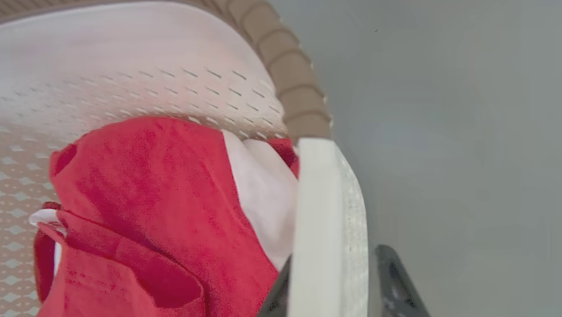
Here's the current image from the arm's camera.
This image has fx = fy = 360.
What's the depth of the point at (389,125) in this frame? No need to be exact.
206 millimeters.

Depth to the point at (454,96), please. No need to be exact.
194 millimeters.

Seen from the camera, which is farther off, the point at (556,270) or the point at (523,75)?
The point at (523,75).

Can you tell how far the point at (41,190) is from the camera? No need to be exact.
234 millimeters.

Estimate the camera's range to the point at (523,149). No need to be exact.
172 millimeters.

